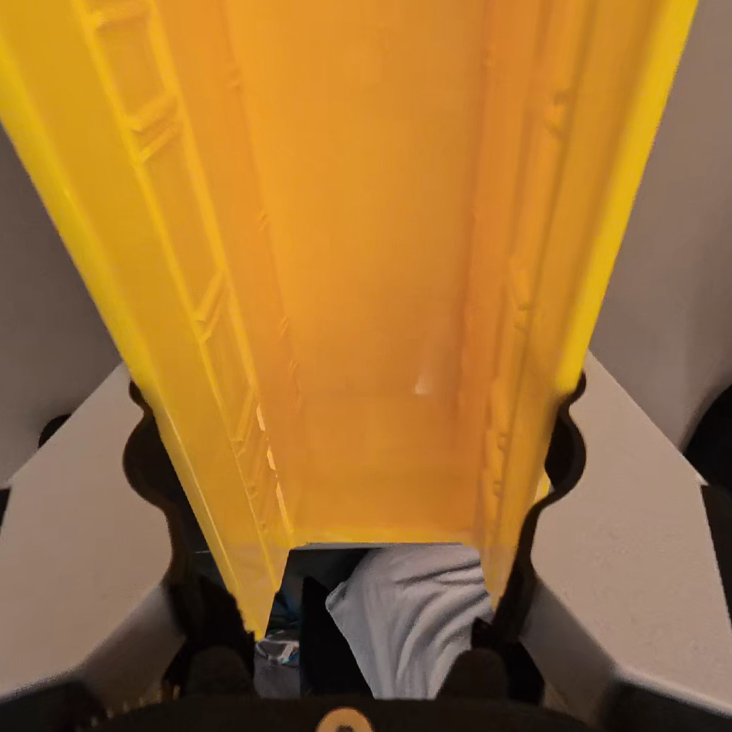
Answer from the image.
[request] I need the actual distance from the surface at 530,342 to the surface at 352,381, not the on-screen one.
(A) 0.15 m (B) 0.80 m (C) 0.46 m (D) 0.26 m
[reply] A
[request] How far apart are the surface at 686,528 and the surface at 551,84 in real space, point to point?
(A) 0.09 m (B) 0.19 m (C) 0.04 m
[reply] A
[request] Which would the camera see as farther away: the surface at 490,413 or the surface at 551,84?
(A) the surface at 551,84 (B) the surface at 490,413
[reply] B
